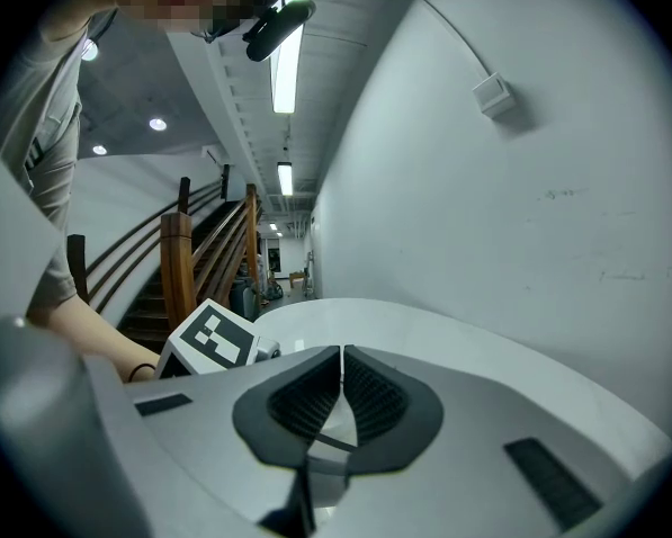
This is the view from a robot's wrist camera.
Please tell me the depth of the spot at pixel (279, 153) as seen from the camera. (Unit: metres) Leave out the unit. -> 2.194
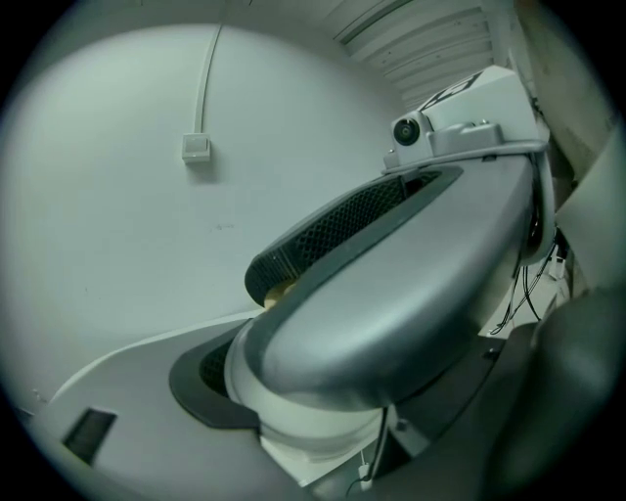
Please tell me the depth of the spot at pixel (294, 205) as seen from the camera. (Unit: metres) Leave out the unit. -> 0.580
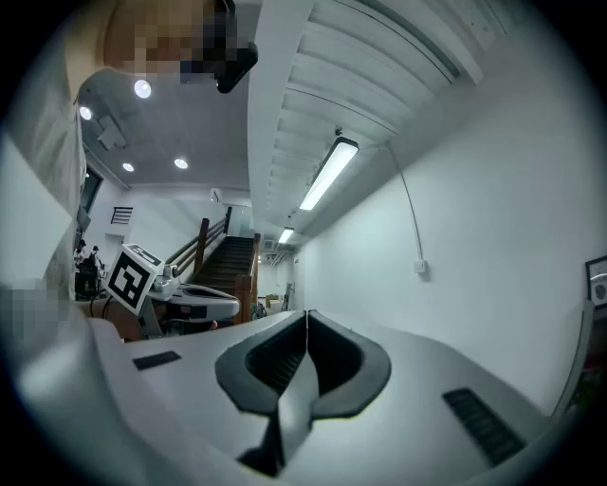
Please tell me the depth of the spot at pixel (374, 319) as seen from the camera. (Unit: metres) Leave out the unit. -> 1.260
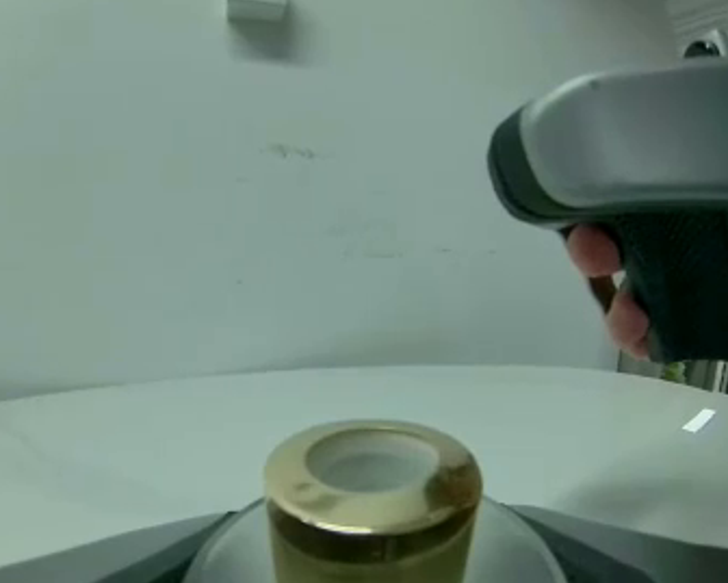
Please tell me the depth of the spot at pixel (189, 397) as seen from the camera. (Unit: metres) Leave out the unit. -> 0.332
